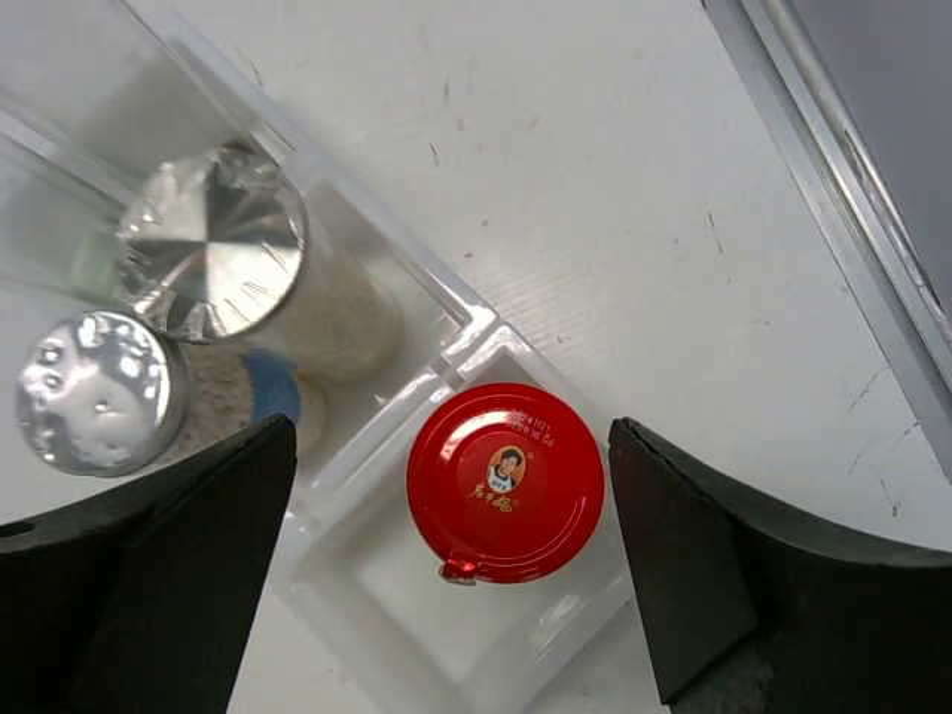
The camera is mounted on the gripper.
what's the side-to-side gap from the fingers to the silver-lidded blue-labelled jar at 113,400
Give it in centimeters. left by 11.5 centimetres
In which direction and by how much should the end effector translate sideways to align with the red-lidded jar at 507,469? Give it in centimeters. right by 1.6 centimetres
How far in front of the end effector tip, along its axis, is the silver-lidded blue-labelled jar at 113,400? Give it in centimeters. approx. 3.1 centimetres
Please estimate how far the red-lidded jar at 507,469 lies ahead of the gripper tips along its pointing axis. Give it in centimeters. approx. 1.3 centimetres
